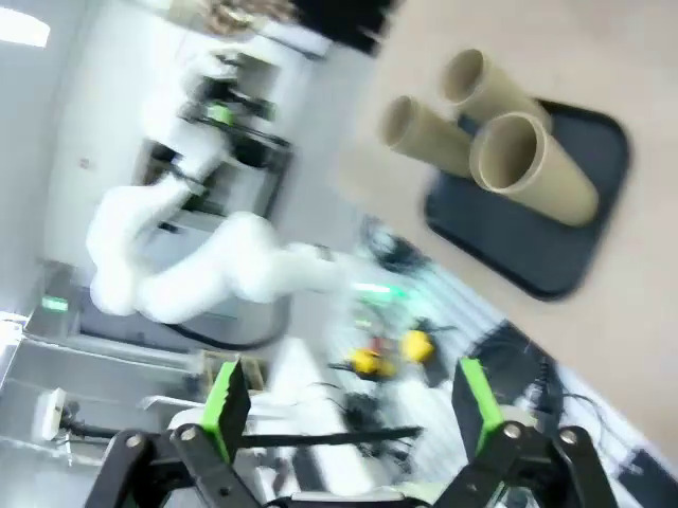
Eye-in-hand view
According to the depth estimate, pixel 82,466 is 244.1cm from the camera.
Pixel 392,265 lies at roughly 92.7cm from the camera.
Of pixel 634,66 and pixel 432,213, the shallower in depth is pixel 634,66.
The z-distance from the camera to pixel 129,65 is 317.3cm.
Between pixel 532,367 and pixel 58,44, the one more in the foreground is pixel 532,367.
